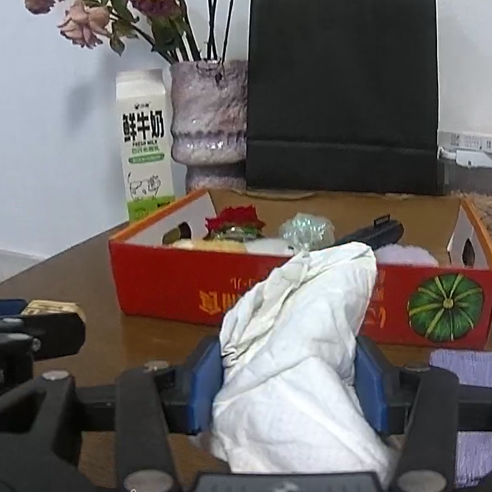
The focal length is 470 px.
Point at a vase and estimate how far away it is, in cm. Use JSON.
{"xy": [208, 91], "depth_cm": 59.6}
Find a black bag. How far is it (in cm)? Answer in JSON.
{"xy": [343, 74], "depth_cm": 54.5}
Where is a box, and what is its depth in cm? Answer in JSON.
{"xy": [159, 281], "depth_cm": 38.2}
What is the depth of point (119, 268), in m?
0.389
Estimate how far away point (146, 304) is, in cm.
39.6
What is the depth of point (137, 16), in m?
0.626
